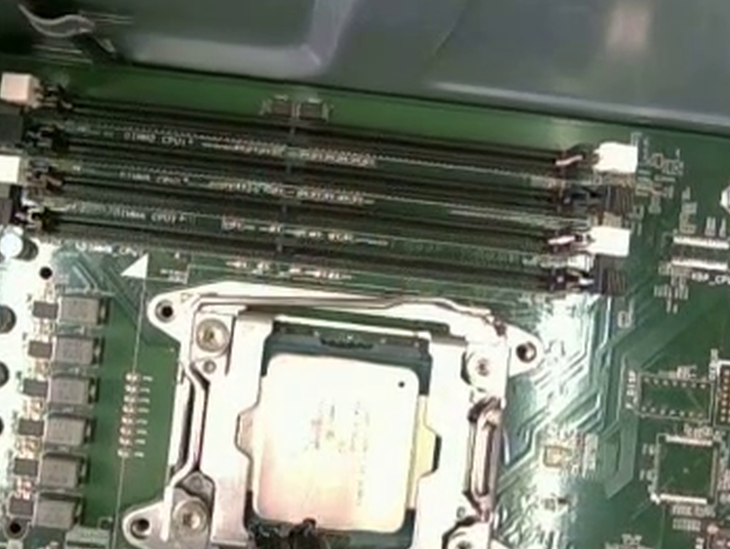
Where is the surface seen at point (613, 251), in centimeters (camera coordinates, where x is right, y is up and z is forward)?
(6.0, 0.6, 21.4)

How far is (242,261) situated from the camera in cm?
21.8

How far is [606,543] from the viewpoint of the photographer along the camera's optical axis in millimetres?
228

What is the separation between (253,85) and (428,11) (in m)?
0.065

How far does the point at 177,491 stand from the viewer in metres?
0.206

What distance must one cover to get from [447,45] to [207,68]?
6.7 centimetres

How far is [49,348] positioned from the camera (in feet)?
0.682

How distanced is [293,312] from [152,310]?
3.7 cm

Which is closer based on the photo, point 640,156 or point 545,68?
point 545,68

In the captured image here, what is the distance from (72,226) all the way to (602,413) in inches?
5.83

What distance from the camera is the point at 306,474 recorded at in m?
0.210

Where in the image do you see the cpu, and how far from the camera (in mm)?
(337, 434), 211 mm

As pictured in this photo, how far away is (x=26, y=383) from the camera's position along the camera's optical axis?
0.207 meters

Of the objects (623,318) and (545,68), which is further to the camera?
(623,318)

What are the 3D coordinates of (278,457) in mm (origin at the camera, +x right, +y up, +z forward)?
(-22, -46, 210)

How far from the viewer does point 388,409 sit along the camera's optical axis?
21.3 centimetres

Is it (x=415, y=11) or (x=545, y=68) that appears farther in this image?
(x=545, y=68)

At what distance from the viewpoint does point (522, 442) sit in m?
0.226
